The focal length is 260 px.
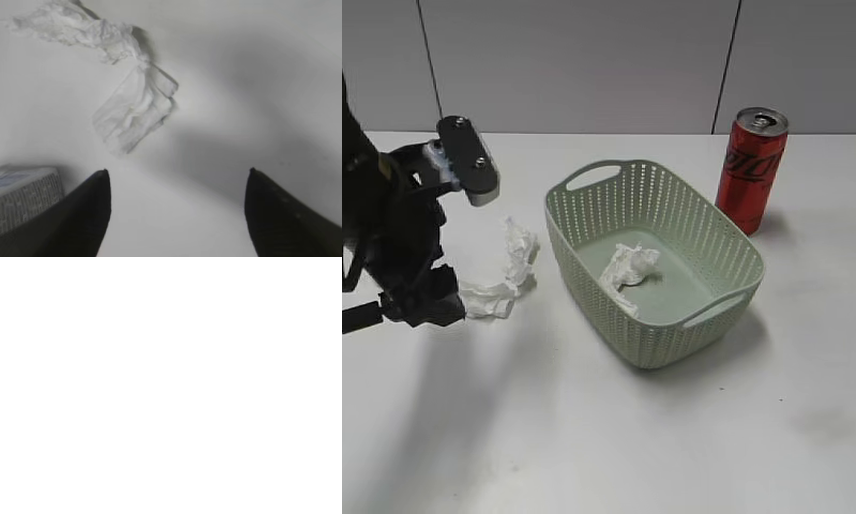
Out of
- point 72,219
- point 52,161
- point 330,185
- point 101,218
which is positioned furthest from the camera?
point 52,161

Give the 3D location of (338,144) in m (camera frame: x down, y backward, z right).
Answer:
(0.018, -0.190, 0.120)

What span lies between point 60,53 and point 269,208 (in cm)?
20.1

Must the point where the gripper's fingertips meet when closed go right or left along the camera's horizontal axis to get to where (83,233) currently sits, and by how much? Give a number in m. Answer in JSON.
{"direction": "left", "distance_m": 0.032}

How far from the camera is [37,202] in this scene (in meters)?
0.176

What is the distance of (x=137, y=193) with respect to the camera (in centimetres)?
21.3

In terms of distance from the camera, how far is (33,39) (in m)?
0.226

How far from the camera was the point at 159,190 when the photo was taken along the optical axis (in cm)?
21.1

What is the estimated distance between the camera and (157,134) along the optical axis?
210mm

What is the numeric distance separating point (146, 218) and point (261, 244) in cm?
12.9

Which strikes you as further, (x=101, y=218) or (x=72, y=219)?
(x=101, y=218)

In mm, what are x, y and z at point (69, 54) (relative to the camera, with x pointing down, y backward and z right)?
(-54, -221, -85)

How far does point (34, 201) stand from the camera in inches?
6.86

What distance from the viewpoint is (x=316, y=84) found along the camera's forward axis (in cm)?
19.2

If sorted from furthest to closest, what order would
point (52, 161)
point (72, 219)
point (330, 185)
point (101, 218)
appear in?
point (52, 161) > point (330, 185) > point (101, 218) > point (72, 219)

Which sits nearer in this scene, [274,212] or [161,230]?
[274,212]

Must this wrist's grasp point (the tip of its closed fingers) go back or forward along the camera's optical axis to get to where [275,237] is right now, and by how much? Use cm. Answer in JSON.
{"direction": "back", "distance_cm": 3.2}

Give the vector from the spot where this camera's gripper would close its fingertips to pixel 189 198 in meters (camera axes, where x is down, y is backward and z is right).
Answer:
(0.030, -0.087, 0.012)

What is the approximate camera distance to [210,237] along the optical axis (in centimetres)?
20.5

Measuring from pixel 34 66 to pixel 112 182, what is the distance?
4.67 inches

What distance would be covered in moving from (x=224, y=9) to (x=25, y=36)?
167 millimetres

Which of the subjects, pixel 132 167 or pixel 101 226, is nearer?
pixel 101 226

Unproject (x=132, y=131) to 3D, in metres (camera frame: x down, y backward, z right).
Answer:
(0.009, -0.208, -0.031)

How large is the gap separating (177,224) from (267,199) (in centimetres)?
13.0

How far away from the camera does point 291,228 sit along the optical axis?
0.077 m

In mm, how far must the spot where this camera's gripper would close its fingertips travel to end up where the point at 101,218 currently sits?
34

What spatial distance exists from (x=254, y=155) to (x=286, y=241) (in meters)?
0.122
